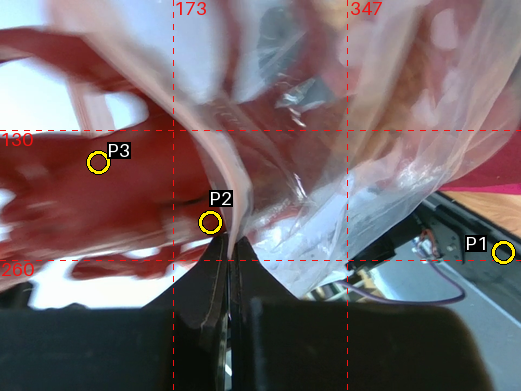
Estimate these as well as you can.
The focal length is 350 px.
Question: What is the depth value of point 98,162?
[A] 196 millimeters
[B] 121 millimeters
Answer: B

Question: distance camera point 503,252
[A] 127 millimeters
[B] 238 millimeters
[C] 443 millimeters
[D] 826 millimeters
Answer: C

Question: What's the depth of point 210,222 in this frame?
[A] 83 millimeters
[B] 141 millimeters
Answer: B

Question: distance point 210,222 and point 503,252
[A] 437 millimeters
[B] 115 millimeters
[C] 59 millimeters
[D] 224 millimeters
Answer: A

